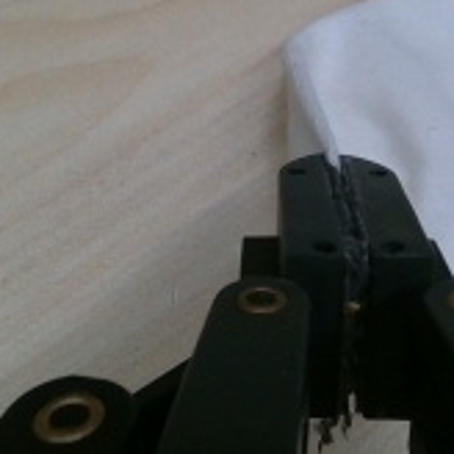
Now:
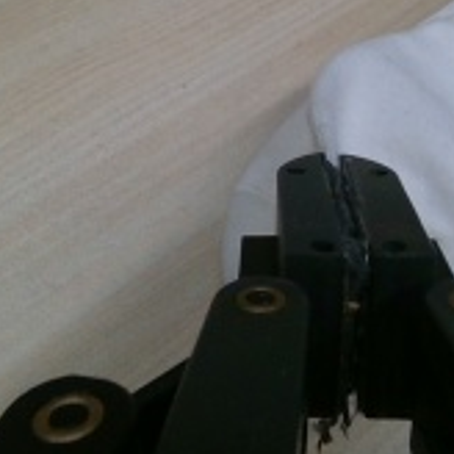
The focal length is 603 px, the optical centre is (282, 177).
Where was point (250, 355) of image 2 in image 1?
on the gripper
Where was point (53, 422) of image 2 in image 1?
on the gripper
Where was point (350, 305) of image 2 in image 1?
on the gripper
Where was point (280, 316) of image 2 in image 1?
on the gripper
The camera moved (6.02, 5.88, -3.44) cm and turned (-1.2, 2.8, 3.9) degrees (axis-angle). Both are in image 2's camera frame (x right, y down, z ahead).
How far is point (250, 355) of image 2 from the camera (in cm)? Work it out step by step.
Match in image 1: it moves with the camera, so can't triangulate
Depth ≈ 6.3 cm
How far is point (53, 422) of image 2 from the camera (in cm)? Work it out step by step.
Match in image 1: it moves with the camera, so can't triangulate
Depth ≈ 5.9 cm
